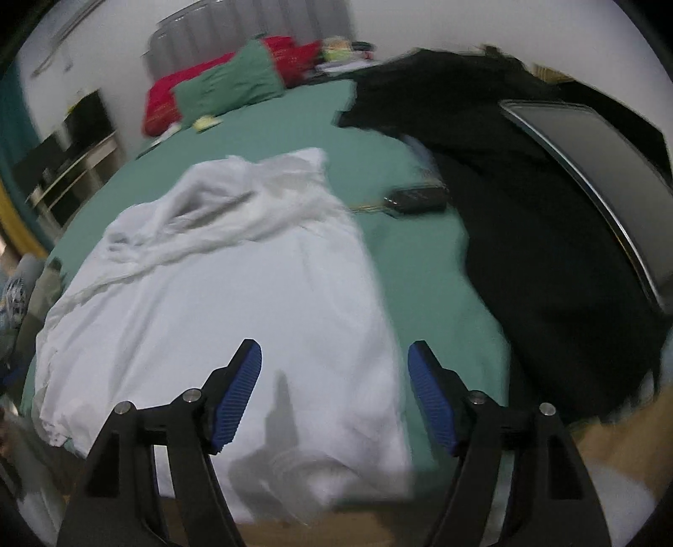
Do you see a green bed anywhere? yep
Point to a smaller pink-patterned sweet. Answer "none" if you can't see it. none
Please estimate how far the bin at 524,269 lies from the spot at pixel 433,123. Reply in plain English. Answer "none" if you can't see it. none
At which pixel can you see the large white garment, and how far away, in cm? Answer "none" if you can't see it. 236,302, 18.7cm
